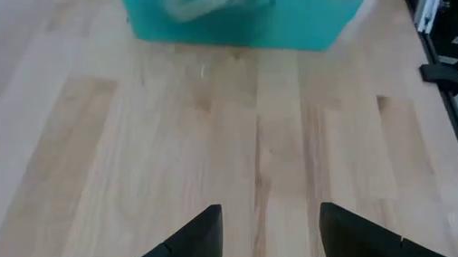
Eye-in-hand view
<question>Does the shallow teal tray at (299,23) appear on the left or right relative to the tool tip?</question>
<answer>right</answer>
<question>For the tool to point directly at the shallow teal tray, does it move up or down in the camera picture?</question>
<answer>up</answer>
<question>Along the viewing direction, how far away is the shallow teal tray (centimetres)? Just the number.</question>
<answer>31.9</answer>
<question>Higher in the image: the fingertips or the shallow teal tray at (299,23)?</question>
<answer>the shallow teal tray at (299,23)</answer>
